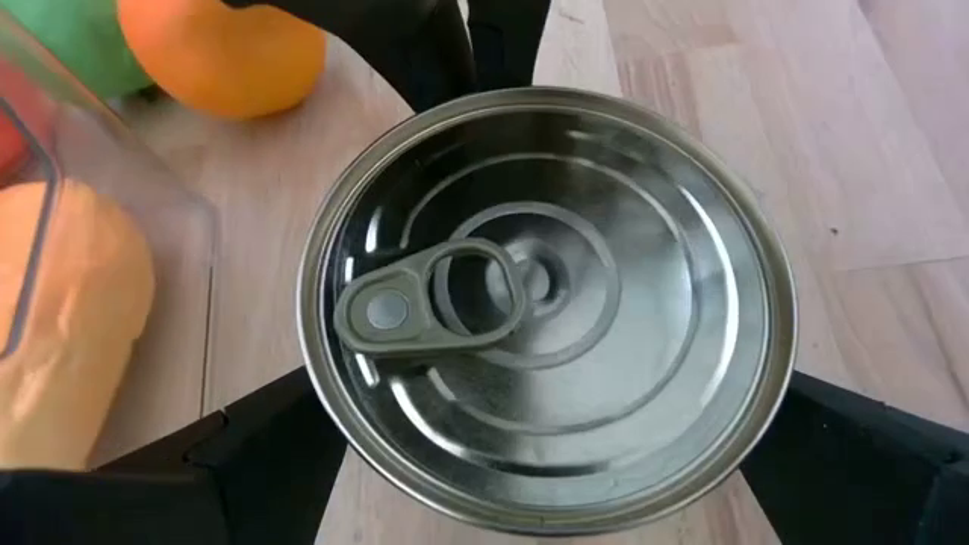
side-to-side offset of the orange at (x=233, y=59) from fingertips Left 11.0 centimetres
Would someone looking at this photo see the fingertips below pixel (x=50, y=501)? No
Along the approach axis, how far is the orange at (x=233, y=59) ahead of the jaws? Approximately 11.0 centimetres
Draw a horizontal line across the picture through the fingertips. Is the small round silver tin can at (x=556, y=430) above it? No
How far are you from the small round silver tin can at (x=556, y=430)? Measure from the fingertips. Approximately 2.8 centimetres
